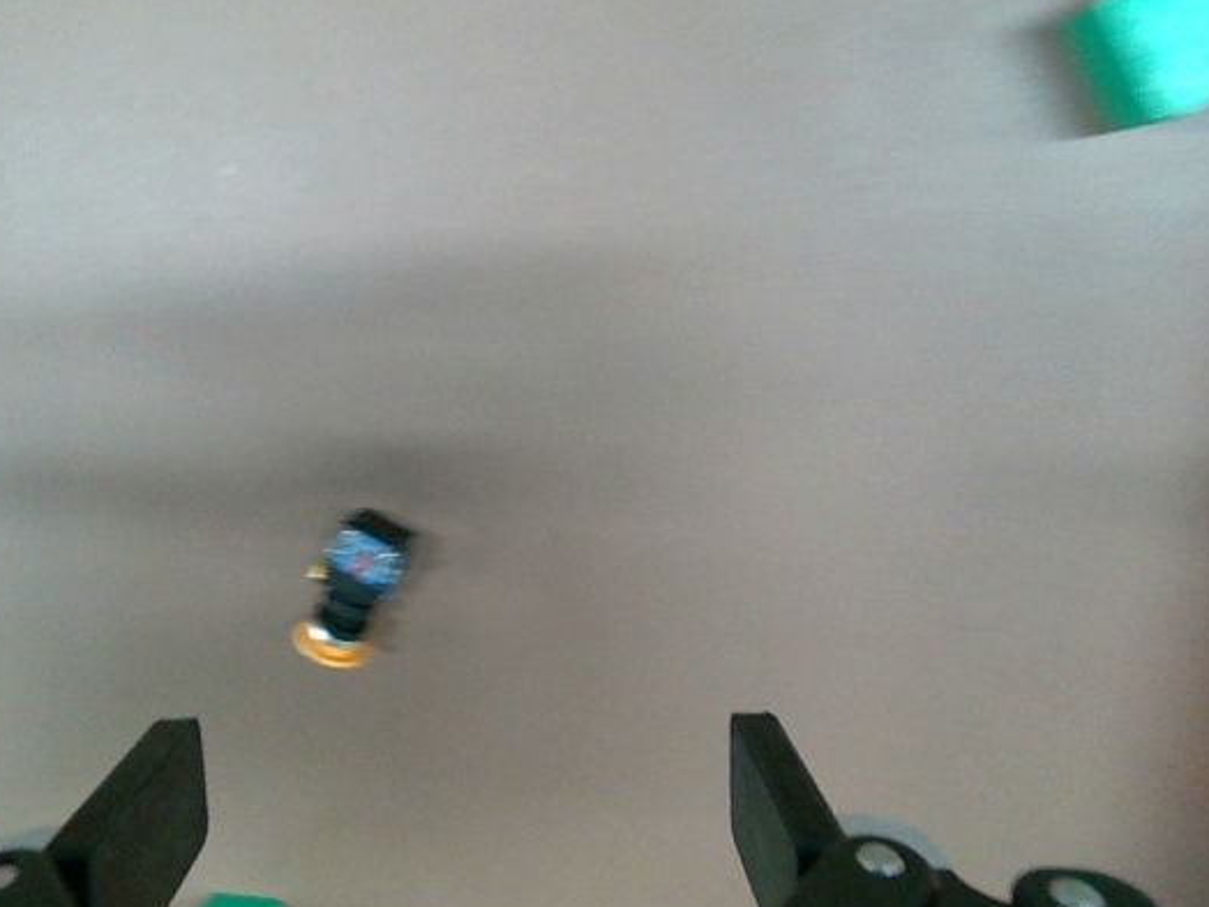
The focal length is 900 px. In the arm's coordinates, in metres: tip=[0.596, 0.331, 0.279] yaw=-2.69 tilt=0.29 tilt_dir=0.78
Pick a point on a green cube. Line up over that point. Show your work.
Green cube: pixel (1164, 42)
Where the gripper would land: (659, 408)
Error right in the image ≈ 0.177 m
Error up in the image ≈ 0.147 m
Image right, in the arm's axes = (cos(yaw), sin(yaw)) = (cos(-2.69), sin(-2.69)) = (-0.900, -0.436)
Image up, in the arm's axes = (-sin(yaw), cos(yaw)) = (0.436, -0.900)
Move = error right · image right + error up · image up = 0.177 · (-0.900, -0.436) + 0.147 · (0.436, -0.900) = (-0.095, -0.209) m
Target = tip + move = (0.596, 0.331) + (-0.095, -0.209) = (0.501, 0.122) m
Length of the move = √((-0.095)² + (-0.209)²) = 0.230 m
Lined up before moving (within 0.02 m)? 0.230 ≥ 0.02, so no
